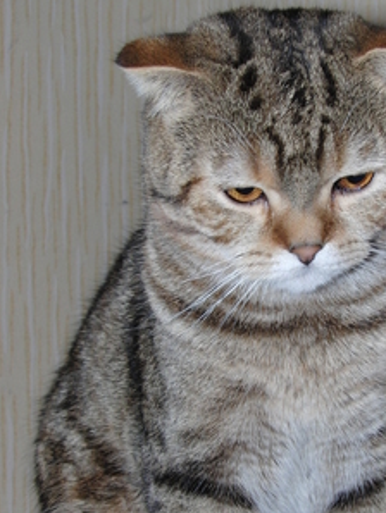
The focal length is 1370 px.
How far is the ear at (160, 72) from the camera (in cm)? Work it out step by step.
Edge pixels: (152, 36), (181, 108)
True span: about 3.8 cm
Span in pixels = sqrt((181 - 152)^2 + (108 - 36)^2) = 78 px
Depth = focal length * true span / span in pixels = 1370 * 3.8 / 78 = 66.7 cm
